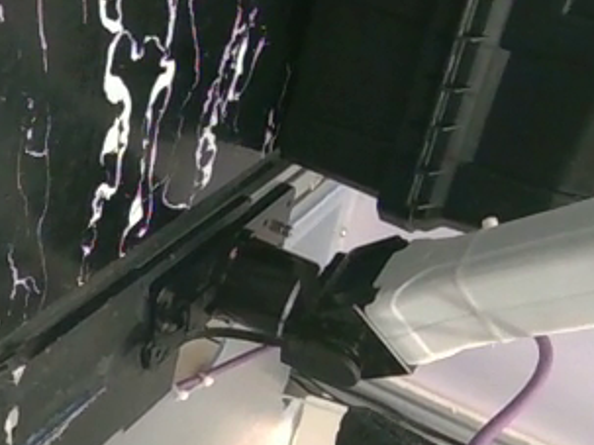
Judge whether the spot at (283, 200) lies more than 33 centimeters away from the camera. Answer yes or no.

yes

